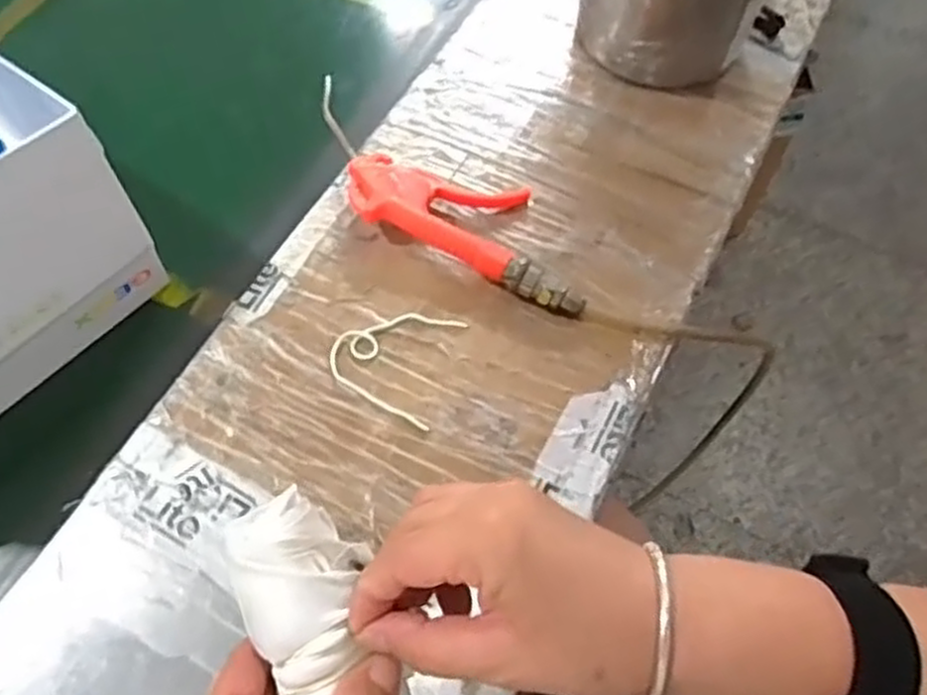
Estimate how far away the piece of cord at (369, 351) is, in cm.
50.5
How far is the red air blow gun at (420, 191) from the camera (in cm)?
56.1
